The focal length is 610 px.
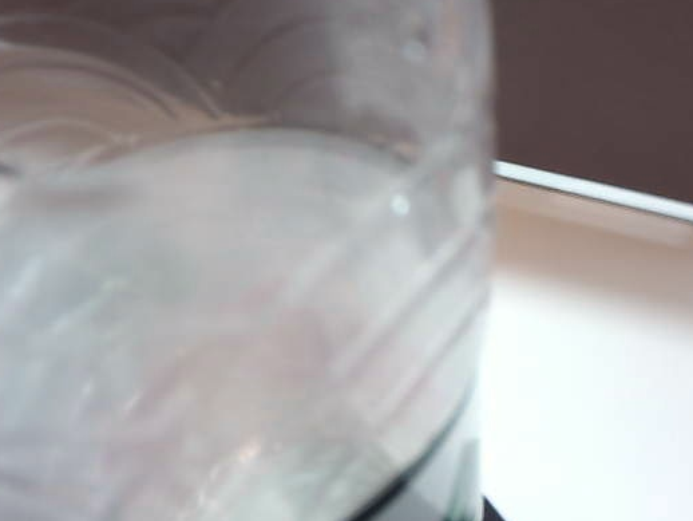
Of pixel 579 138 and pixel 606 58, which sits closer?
pixel 606 58

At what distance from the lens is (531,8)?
365 mm

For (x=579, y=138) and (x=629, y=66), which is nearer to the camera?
(x=629, y=66)

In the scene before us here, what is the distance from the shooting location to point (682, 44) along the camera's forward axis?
1.158 feet

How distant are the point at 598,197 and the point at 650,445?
215mm

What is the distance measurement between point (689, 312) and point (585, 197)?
121mm

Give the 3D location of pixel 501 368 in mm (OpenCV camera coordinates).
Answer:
(89, 63, 350)

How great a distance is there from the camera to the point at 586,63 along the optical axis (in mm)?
378

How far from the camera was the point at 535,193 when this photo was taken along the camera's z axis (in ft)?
1.549

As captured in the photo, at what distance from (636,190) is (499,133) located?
107 mm

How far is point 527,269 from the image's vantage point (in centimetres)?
41.1

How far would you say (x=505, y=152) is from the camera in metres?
0.445

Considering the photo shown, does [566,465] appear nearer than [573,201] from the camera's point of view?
Yes

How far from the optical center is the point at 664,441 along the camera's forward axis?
0.323 metres

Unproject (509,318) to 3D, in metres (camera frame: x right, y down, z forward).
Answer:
(0.102, 0.036, 0.378)

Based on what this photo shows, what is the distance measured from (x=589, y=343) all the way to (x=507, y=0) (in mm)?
211

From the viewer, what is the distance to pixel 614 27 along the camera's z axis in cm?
35.8
